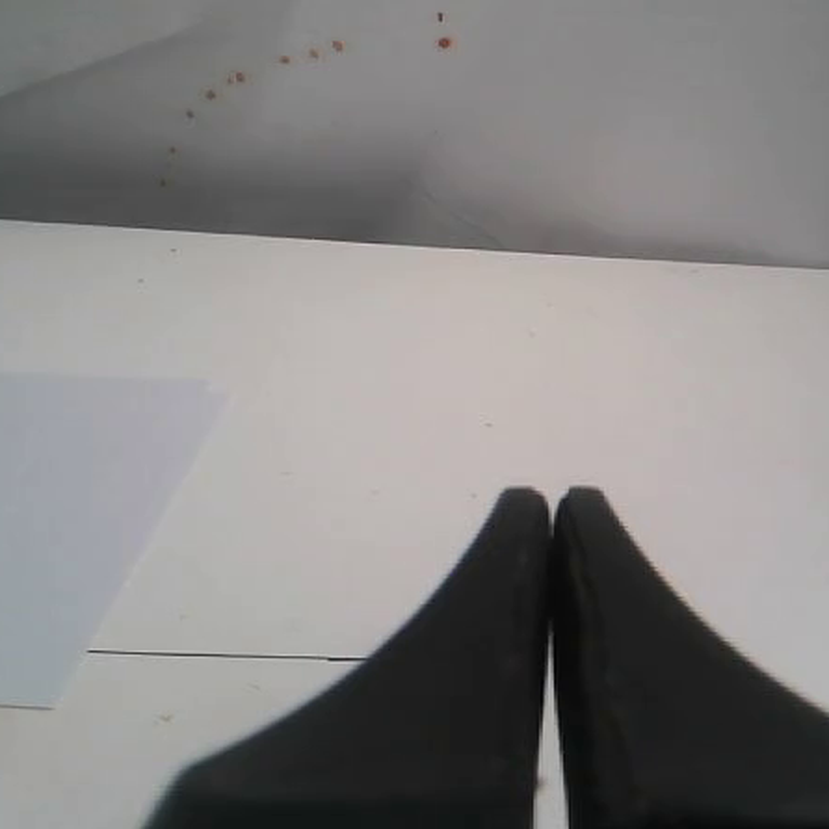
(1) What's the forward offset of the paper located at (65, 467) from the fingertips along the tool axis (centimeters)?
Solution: About 31.0 centimeters, forward only.
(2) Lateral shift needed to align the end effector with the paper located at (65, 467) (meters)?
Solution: Probably 0.232 meters to the left.
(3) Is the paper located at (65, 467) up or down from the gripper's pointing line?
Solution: It's down.
